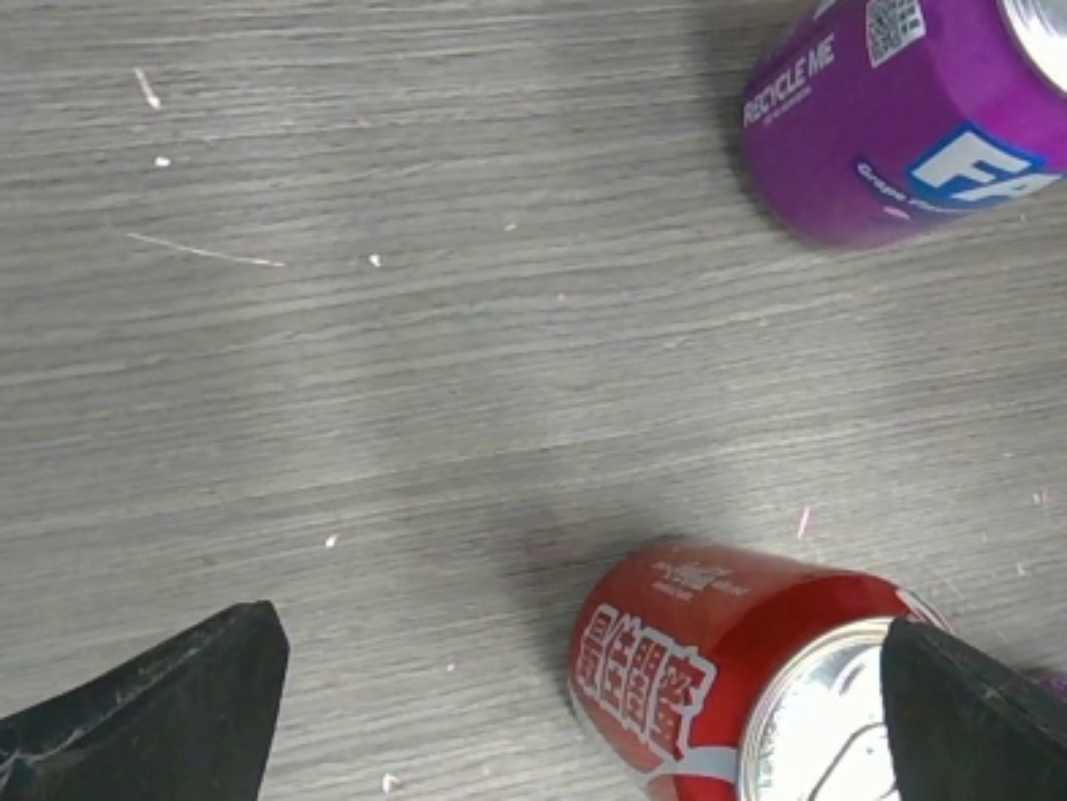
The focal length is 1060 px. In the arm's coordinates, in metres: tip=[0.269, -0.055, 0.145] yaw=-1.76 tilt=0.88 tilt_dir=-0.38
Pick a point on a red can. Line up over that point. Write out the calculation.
Red can: pixel (723, 666)
Going straight down, the gripper lands at: (463, 564)
Offset right in the image ≈ 0.035 m
Offset up in the image ≈ -0.011 m
Image right, in the arm's axes = (cos(yaw), sin(yaw)) = (cos(-1.76), sin(-1.76)) = (-0.188, -0.982)
Image up, in the arm's axes = (-sin(yaw), cos(yaw)) = (0.982, -0.188)
Move = offset right × image right + offset up × image up = 0.035 × (-0.188, -0.982) + (-0.011) × (0.982, -0.188) = (-0.017, -0.032) m
New position = tip + move = (0.269, -0.055) + (-0.017, -0.032) = (0.252, -0.087) m
Length of the move = √((-0.017)² + (-0.032)²) = 0.036 m
Lined up before the move (within 0.02 m)? 0.036 ≥ 0.02, so no
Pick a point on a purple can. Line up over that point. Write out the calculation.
Purple can: pixel (1019, 36)
Going straight down, the gripper lands at: (463, 564)
Offset right in the image ≈ 0.083 m
Offset up in the image ≈ 0.101 m
Image right, in the arm's axes = (cos(yaw), sin(yaw)) = (cos(-1.76), sin(-1.76)) = (-0.188, -0.982)
Image up, in the arm's axes = (-sin(yaw), cos(yaw)) = (0.982, -0.188)
Move = offset right × image right + offset up × image up = 0.083 × (-0.188, -0.982) + 0.101 × (0.982, -0.188) = (0.084, -0.100) m
New position = tip + move = (0.269, -0.055) + (0.084, -0.100) = (0.353, -0.155) m
Length of the move = √(0.084² + (-0.100)²) = 0.131 m
Lined up before the move (within 0.02 m)? 0.131 ≥ 0.02, so no
